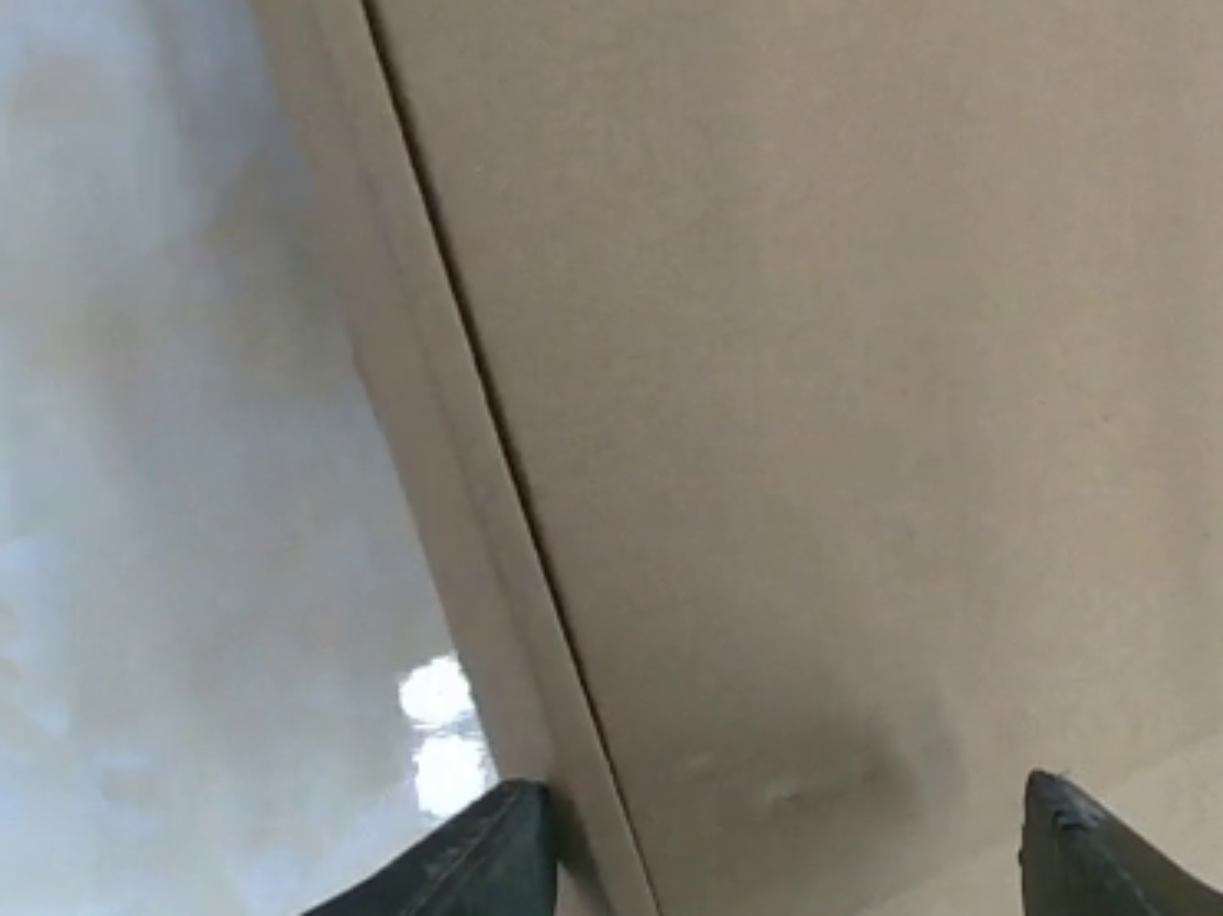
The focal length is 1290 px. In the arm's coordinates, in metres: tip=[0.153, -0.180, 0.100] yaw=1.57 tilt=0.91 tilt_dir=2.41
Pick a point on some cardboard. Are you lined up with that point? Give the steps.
Cardboard: pixel (964, 314)
Where the gripper would land if it went straight down: (786, 810)
Error right in the image ≈ 0.033 m
Error up in the image ≈ 0.055 m
Image right, in the arm's axes = (cos(yaw), sin(yaw)) = (cos(1.57), sin(1.57)) = (0.001, 1.000)
Image up, in the arm's axes = (-sin(yaw), cos(yaw)) = (-1.000, 0.001)
Move = error right * image right + error up * image up = 0.033 * (0.001, 1.000) + 0.055 * (-1.000, 0.001) = (-0.055, 0.033) m
New position = tip + move = (0.153, -0.180) + (-0.055, 0.033) = (0.098, -0.147) m
Distance to move = sqrt((-0.055)^2 + 0.033^2) = 0.064 m
Lined up (within 0.02 m)? 0.064 >= 0.02, so no
